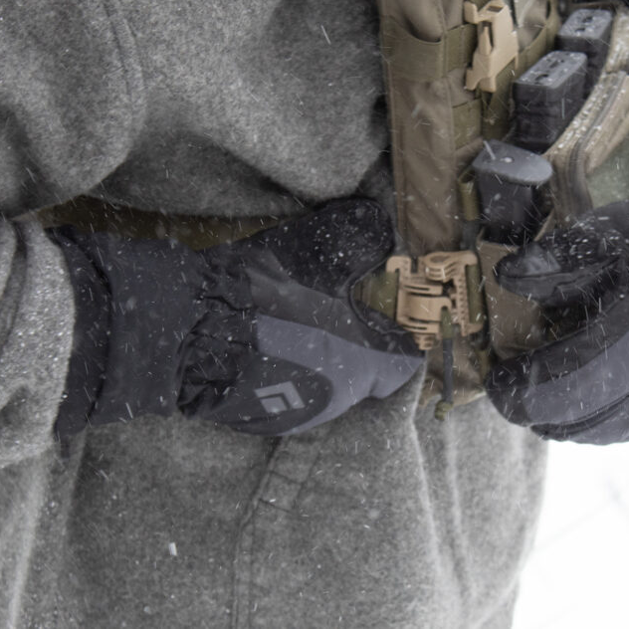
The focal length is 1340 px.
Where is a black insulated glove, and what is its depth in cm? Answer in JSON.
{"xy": [232, 325], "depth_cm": 85.6}
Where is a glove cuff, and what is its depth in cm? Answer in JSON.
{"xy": [83, 338], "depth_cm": 80.9}
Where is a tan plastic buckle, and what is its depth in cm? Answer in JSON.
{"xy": [490, 42], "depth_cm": 92.6}
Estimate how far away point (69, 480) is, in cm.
94.4
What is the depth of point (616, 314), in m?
0.929
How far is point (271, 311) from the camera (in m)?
0.878
